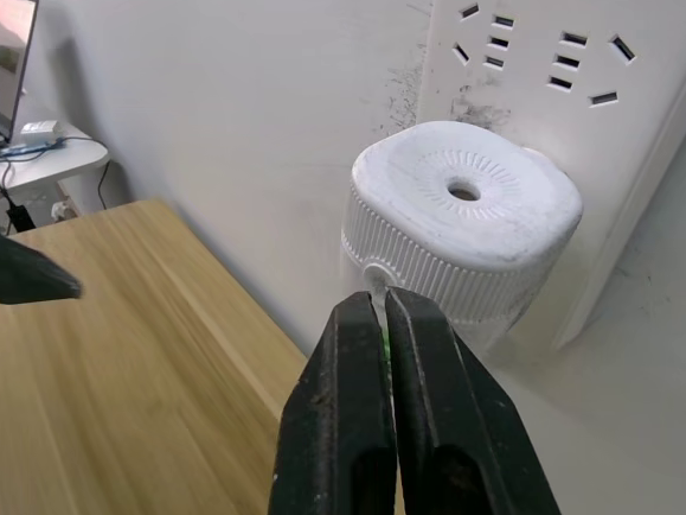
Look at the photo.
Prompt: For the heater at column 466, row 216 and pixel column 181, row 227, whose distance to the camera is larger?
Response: Pixel column 181, row 227, it's more distant.

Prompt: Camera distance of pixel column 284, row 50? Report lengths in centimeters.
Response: Its depth is about 29.3 centimeters.

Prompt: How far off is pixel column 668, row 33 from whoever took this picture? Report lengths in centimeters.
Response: Somewhere near 11.4 centimeters.

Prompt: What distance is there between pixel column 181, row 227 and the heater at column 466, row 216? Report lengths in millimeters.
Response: Looks like 483 millimeters.

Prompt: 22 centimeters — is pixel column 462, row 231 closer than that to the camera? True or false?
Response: true

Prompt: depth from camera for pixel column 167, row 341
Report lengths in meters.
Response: Approximately 0.400 meters.

